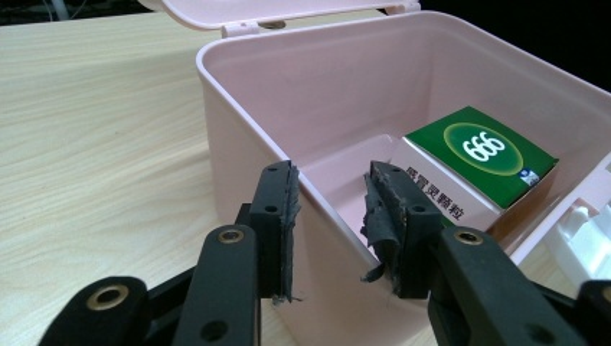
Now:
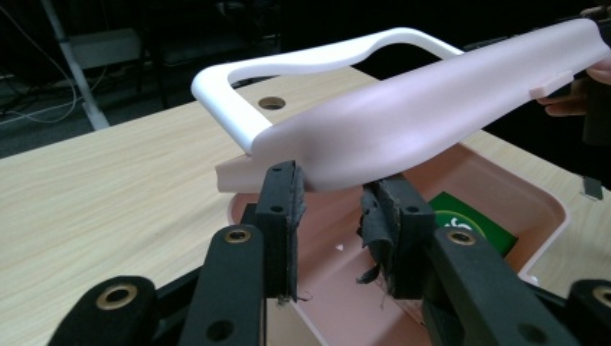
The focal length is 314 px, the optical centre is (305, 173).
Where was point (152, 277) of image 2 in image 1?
[104, 176]
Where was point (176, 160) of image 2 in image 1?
[151, 62]
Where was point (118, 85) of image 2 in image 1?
hidden
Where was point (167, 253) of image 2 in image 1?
[128, 152]
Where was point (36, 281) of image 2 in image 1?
out of view
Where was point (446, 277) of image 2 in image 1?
on the gripper
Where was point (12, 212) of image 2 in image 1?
out of view
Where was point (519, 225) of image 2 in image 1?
[563, 145]
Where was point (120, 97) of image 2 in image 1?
hidden
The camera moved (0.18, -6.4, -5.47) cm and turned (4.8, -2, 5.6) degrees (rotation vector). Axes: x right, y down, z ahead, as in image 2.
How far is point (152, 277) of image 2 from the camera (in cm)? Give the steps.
In image 1: (104, 176)
Lens distortion: small
Corrected for the turn = (104, 176) rotated by (-4.8, 2, -5.6) degrees = (120, 221)
Shift in y = 221 − 277 = -56 px
Pixels from centre = 221 − 173 = 48 px
Depth = (focal length × move down − pixels from centre × move ahead) ÷ shift = (314 × (-6.4) − 48 × (-5.47)) ÷ (-56) = (-2009.6 − (-262.56)) ÷ (-56) = -1747.04 ÷ (-56) = 31.2 cm
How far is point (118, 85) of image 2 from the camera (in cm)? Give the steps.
In image 1: hidden, so can't triangulate
Depth by eye ≈ 177.5 cm
